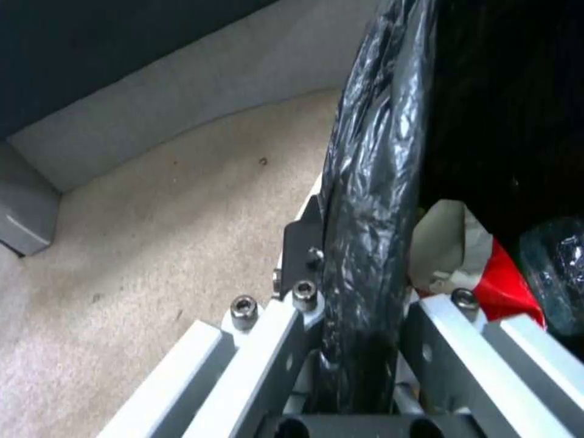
Work out how far the point at <123, 73> is from the camera's viewpoint. Answer in centimeters.
43.6 centimeters
Work out how far the point at <206, 137> is from the camera's viewpoint. Answer in centimeters.
61.5 centimeters
Work out how far the point at <211, 165> is from the camera's viewpoint. Answer in centimeters.
57.1 centimeters
Work out how far the point at <92, 251> is from the camera's viewpoint. Answer in centimeters.
53.4 centimeters
